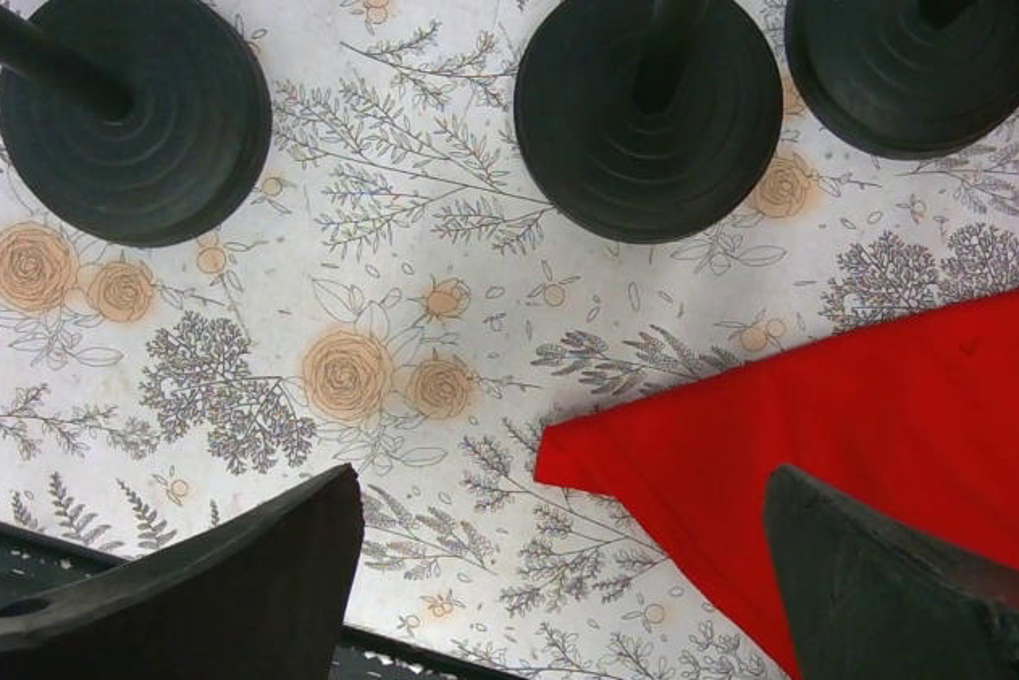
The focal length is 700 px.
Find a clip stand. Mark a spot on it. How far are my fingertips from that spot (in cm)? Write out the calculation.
Where the fingertips would meet: pixel (561, 481), depth ≈ 14.9 cm
Clip stand: pixel (646, 76), depth ≈ 25.7 cm
Forward = object depth − fingertip depth = 25.7 − 14.9 = 10.8 cm
Right of the fingertips ≈ 3.1 cm
Down from the fingertips ≈ -13.6 cm
Total distance = √(forward² + right² + down²) = √(10.8² + 3.1² + (-13.6)²) = 17.6 cm
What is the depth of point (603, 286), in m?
0.307
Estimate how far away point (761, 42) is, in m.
0.288
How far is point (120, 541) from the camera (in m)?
0.311
